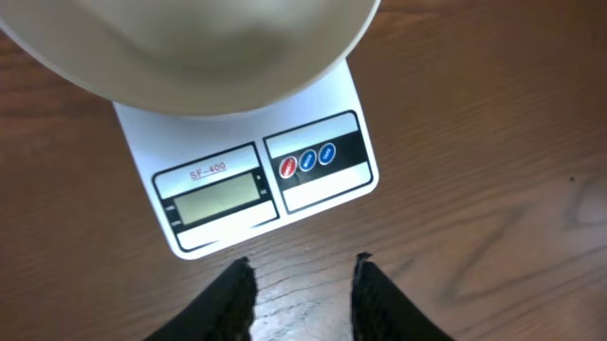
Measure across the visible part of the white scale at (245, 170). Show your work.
True size ~ 14.9 cm
Edge pixels: (144, 184), (361, 112)
Size in pixels = sqrt((361 - 144)**2 + (184 - 112)**2) = 229 px
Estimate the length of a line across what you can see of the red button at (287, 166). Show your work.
True size ~ 1.6 cm
Edge pixels: (282, 177), (293, 156)
Size in pixels = sqrt((293 - 282)**2 + (177 - 156)**2) = 24 px
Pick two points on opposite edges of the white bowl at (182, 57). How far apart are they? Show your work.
True size ~ 11.0 cm
Edge pixels: (35, 57), (344, 57)
Size in pixels = 344 - 35 = 309 px
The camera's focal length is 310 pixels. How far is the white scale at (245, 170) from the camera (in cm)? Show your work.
Depth = focal length * true size / size in pixels = 310 * 14.9 / 229 = 20.2 cm
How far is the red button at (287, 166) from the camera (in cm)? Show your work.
Depth = focal length * true size / size in pixels = 310 * 1.6 / 24 = 20.7 cm
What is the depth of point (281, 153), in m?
0.206
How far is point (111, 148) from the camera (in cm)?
20.3
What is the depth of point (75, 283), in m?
0.199
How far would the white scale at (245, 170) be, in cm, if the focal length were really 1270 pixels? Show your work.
Depth = focal length * true size / size in pixels = 1270 * 14.9 / 229 = 82.6 cm
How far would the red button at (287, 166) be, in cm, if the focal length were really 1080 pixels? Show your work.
Depth = focal length * true size / size in pixels = 1080 * 1.6 / 24 = 72.0 cm
